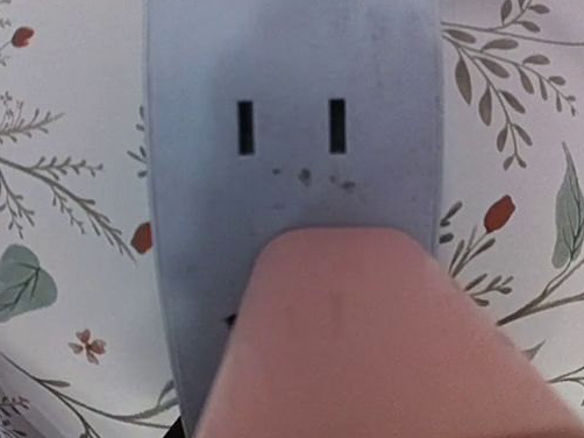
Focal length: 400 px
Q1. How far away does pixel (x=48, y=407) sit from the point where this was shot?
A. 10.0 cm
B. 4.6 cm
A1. A

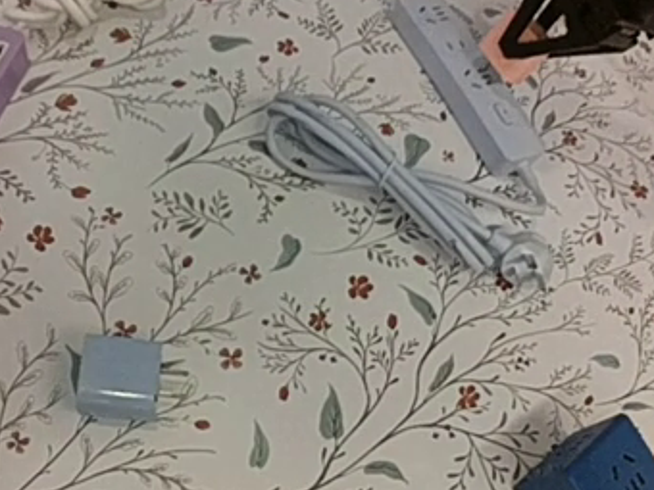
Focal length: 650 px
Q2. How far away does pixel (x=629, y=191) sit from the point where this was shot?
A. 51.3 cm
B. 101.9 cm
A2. A

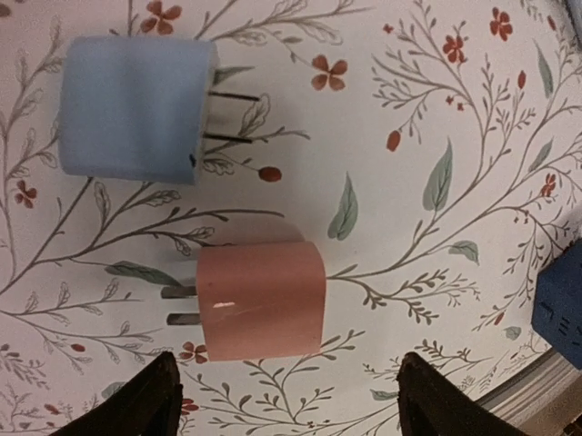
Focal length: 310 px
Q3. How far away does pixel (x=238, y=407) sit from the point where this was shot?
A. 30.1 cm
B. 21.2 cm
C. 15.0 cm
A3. C

